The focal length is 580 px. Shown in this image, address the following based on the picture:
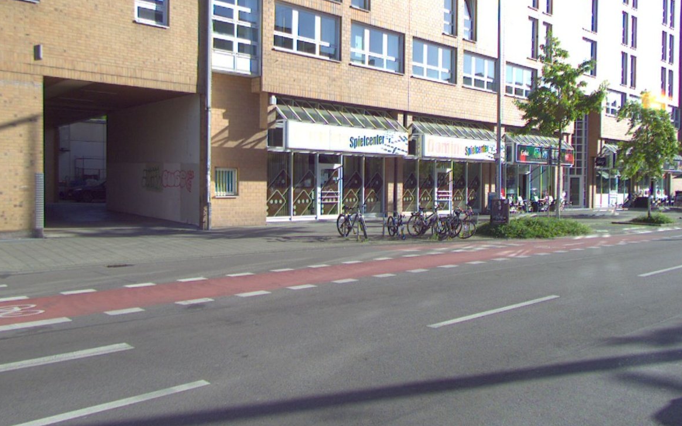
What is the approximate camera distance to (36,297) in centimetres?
805

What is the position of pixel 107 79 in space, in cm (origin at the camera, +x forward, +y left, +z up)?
(1653, 684, 376)

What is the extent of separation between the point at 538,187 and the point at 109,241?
2997 cm

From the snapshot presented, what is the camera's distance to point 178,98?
1991 centimetres

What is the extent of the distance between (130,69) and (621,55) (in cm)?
3554

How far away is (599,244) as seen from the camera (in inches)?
665

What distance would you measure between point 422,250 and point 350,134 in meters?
9.06

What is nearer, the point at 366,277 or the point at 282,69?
the point at 366,277

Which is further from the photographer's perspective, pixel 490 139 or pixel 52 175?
pixel 52 175

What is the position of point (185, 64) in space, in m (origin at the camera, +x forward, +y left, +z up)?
(18.28, 5.01, 4.59)

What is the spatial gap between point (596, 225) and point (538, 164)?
13.5 metres

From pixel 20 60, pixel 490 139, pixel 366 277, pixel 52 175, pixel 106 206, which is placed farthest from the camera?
pixel 52 175

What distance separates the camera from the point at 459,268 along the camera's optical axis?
37.9 feet

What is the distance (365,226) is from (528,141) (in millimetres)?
14705

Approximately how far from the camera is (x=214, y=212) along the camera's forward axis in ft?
65.8

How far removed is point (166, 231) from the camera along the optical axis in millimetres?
17580

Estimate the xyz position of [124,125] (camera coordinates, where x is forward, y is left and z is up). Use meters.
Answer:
(23.38, 8.92, 3.48)

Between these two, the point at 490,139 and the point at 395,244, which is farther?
the point at 490,139

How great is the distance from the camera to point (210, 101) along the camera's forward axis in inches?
742

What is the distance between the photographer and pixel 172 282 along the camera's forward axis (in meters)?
9.53

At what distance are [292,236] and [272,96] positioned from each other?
18.6 feet

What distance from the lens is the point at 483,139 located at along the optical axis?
29.0m

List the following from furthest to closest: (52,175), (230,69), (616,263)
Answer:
1. (52,175)
2. (230,69)
3. (616,263)
